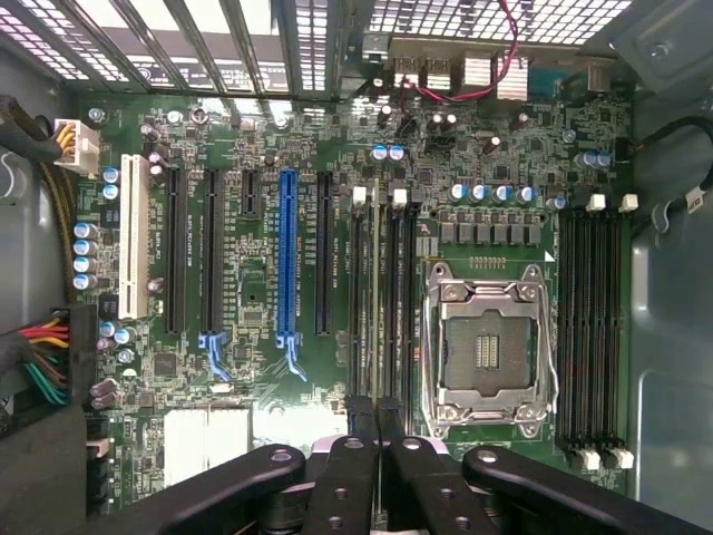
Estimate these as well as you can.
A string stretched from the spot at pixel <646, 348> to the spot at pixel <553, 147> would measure 131 mm.
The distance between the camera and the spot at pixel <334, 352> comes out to 250 mm.
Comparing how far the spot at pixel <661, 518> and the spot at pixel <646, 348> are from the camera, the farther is the spot at pixel <646, 348>.
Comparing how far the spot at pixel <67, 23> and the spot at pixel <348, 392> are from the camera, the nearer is the spot at pixel <67, 23>.
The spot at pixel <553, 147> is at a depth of 262 mm.
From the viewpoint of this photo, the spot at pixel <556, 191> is 261 mm away.
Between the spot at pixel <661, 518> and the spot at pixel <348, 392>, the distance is 185 mm.
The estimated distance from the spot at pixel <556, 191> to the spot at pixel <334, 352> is 163 mm.
